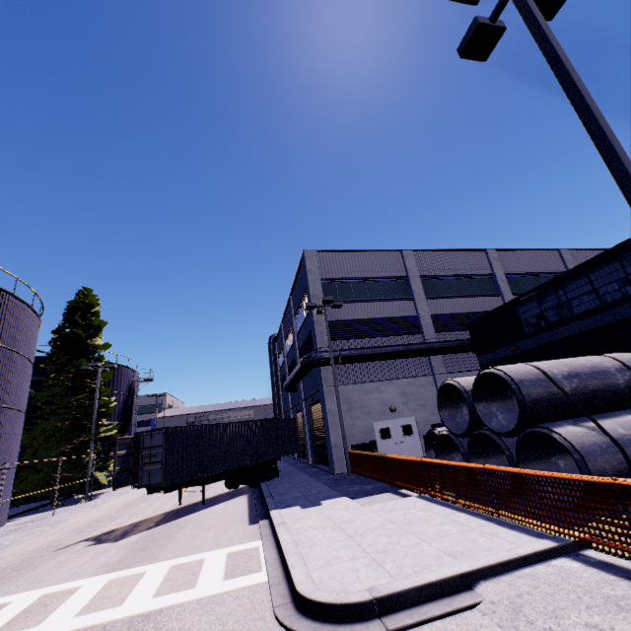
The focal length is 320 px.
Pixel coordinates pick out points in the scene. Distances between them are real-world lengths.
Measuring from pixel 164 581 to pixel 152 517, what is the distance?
9.00m

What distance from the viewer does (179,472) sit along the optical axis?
14266 millimetres

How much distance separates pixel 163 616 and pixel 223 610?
113cm

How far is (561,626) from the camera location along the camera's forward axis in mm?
3869

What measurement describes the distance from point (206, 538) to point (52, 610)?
4.11 metres

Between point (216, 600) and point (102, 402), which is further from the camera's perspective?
point (102, 402)

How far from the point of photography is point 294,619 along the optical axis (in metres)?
4.89

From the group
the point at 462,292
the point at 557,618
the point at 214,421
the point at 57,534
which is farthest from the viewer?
the point at 214,421

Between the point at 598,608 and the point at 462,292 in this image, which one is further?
the point at 462,292

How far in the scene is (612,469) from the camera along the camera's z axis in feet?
23.7

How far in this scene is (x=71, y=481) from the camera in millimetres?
24562

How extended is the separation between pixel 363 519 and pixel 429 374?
48.9ft

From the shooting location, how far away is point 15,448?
18359 millimetres

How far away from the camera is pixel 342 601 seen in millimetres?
4785

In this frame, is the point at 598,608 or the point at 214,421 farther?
the point at 214,421

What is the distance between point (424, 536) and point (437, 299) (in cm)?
1991

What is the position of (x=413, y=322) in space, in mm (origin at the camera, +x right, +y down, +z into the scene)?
(7239, 546, 23281)

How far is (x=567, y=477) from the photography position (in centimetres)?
577

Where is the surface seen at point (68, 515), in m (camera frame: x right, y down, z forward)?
(-14.40, 11.64, 18.39)

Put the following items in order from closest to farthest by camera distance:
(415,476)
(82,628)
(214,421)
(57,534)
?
(82,628), (415,476), (57,534), (214,421)

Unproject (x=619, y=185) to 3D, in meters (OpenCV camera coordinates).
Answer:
(4.22, -1.80, 4.38)

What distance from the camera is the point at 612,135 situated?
4.52m

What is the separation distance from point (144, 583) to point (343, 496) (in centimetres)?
686
